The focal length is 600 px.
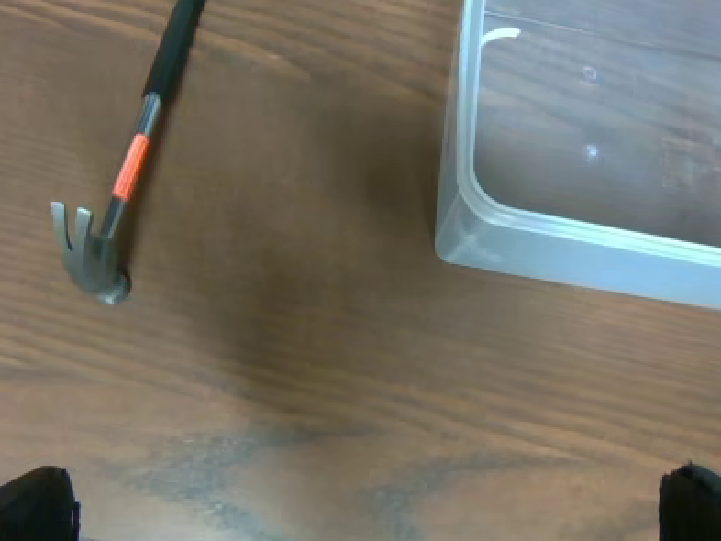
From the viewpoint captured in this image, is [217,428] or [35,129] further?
[35,129]

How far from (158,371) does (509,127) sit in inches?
9.09

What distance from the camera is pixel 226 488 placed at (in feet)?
0.903

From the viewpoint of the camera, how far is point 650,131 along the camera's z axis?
35.1cm

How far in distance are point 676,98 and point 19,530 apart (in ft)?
1.288

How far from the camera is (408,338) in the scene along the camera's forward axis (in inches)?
11.93

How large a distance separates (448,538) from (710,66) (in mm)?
323

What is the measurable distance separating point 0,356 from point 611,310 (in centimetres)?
30.8

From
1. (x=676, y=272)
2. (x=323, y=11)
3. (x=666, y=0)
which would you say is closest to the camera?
(x=676, y=272)

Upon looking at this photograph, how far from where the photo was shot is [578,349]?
31.0cm

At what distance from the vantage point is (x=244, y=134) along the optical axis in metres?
0.324

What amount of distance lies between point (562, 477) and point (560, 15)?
0.893ft

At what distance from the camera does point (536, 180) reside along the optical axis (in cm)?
33.4

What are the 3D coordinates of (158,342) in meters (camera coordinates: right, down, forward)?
(-0.098, 0.035, 0.290)

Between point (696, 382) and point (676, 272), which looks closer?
point (676, 272)

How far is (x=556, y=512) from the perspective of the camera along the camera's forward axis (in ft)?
0.941

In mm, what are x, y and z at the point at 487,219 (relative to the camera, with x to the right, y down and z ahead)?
(47, -19, 223)

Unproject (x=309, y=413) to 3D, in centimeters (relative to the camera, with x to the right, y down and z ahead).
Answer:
(-2.5, 6.9, 28.8)

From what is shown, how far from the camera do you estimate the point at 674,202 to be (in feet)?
1.113

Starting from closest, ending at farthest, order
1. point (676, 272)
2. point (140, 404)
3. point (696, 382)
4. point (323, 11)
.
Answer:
point (676, 272), point (140, 404), point (696, 382), point (323, 11)

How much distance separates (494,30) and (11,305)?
0.998 feet

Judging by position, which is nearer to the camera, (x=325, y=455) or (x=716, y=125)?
(x=325, y=455)

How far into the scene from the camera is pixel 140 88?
32.5cm
